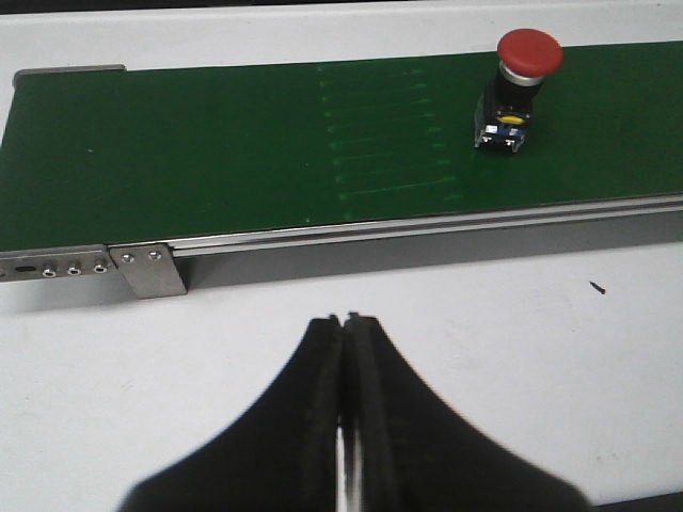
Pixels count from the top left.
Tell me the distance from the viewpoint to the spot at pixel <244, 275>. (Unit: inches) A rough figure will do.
Somewhere near 15 in.
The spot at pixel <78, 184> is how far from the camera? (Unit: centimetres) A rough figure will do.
That's 33 cm.
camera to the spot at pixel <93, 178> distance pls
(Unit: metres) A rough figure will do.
The spot at pixel <93, 178> sits about 0.34 m away.
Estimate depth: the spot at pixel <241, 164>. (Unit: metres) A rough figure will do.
Somewhere near 0.35 m.
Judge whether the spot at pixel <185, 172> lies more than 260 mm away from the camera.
yes
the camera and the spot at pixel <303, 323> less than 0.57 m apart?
yes
